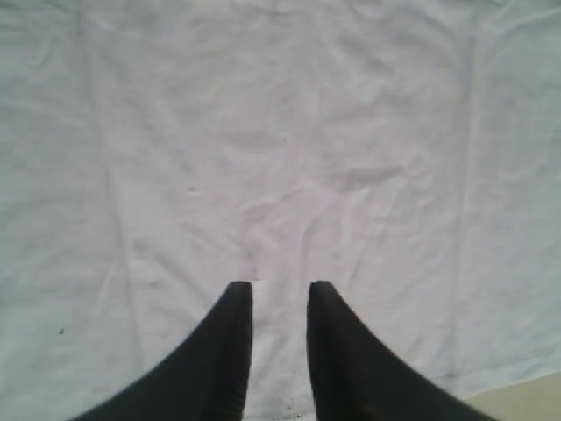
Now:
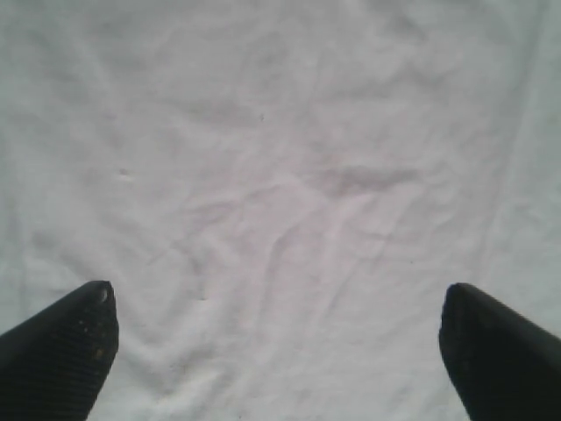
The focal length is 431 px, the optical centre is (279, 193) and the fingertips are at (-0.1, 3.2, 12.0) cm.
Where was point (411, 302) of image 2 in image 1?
[412, 268]
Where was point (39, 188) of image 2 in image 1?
[136, 207]
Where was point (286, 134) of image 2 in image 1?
[303, 150]
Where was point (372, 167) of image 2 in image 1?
[368, 168]
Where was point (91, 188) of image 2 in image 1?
[171, 203]
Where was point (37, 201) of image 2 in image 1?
[135, 216]
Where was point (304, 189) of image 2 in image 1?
[321, 189]
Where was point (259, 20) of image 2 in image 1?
[276, 72]
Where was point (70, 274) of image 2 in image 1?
[161, 270]
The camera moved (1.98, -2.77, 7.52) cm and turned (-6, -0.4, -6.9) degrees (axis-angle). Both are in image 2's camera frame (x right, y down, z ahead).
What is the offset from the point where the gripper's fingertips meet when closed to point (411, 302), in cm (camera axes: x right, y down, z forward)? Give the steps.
Same point in image 1: (412, 268)
Lens distortion: small
With the camera's turn undone = (412, 268) rotated by (6, 0.4, 6.9) degrees = (406, 238)
Parallax in y = 238 − 302 = -64 px
Pixels from centre = 238 − 193 = 45 px
Depth = (focal length × move down − pixels from centre × move ahead) / parallax = (431 × (-2.77) − 45 × 7.52) / (-64) = (-1193.87 − 338.4) / (-64) = -1532.27 / (-64) = 23.9 cm
Right of the camera = (x − centre x) × depth / focal length = (411 − 279) × 23.9 / 431 = 7.3 cm
Down from the camera = (y − centre y) × depth / focal length = (302 − 193) × 23.9 / 431 = 6.0 cm
Offset = (right, down, depth) − fingertips = (7.3, 6.0, 23.9) − (-0.1, 3.2, 12.0) = (7.4, 2.8, 11.9) cm
Would the fingertips close on that exact spot? no
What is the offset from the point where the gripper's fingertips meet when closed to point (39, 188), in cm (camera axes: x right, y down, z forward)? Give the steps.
Same point in image 1: (136, 207)
Lens distortion: small
With the camera's turn undone = (136, 207) rotated by (6, 0.4, 6.9) degrees = (141, 145)
Parallax in x = 141 − 39 = 102 px
Pixels from centre = 141 − 279 = -138 px
Depth = (focal length × move right − pixels from centre × move ahead) / parallax = (431 × 1.98 − (-138) × 7.52) / 102 = (853.38 − (-1037.76)) / 102 = 1891.14 / 102 = 18.5 cm
Right of the camera ≈ -10.1 cm
Down from the camera ≈ -0.2 cm
Offset = (right, down, depth) − fingertips = (-10.1, -0.2, 18.5) − (-0.1, 3.2, 12.0) = (-10.0, -3.4, 6.5) cm
Would the fingertips close on that exact spot? no
